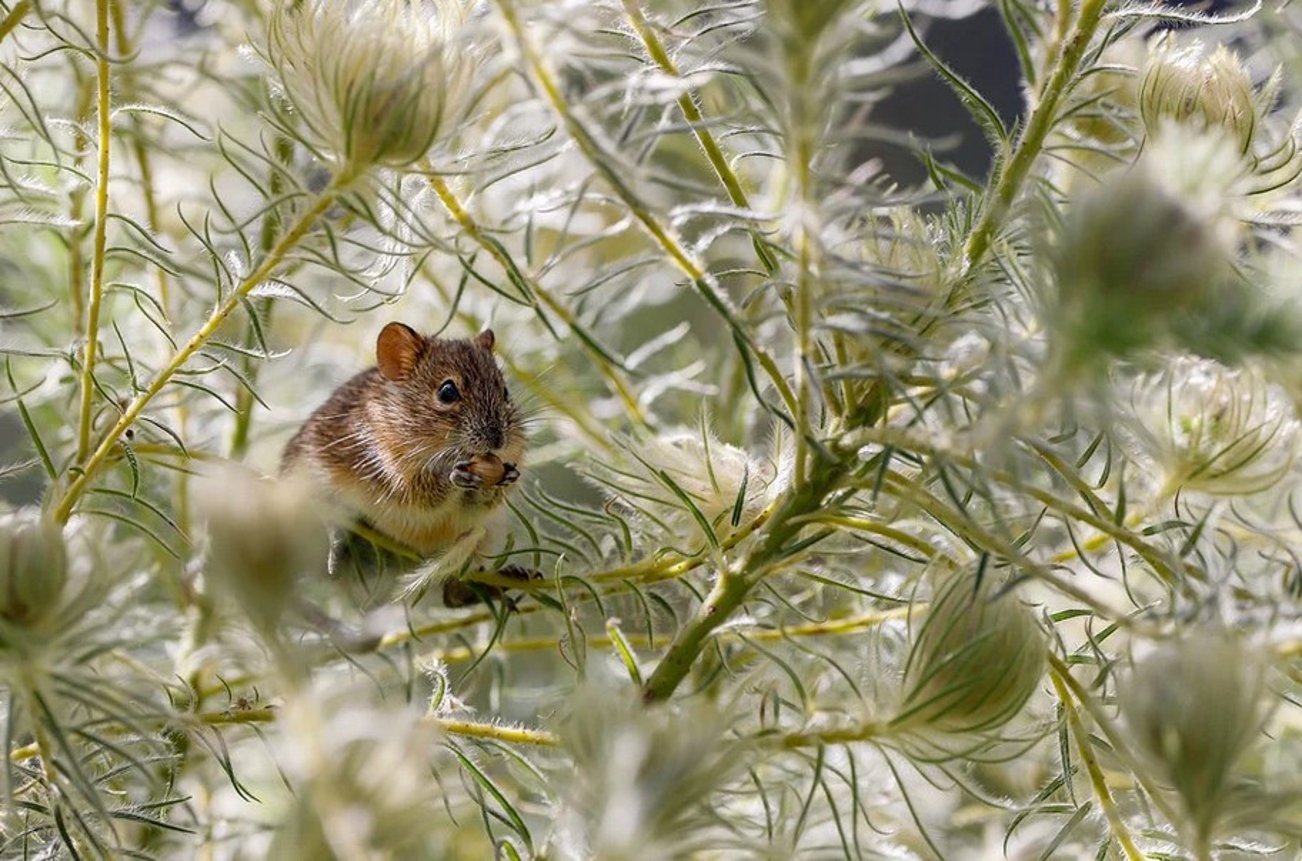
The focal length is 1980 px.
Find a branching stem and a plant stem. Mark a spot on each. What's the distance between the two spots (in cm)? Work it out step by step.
Branching stem: pixel (200, 339), depth ≈ 41.6 cm
Plant stem: pixel (644, 643), depth ≈ 47.2 cm
Difference in the image plane ≈ 11.6 cm
Depth difference = 47.2 - 41.6 = 5.6 cm
Distance = √(difference in the image plane² + depth difference²) = √(11.6² + 5.6²) = 12.9 cm
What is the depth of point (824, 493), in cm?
39.4
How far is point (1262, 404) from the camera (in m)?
0.442
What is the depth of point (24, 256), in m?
0.574
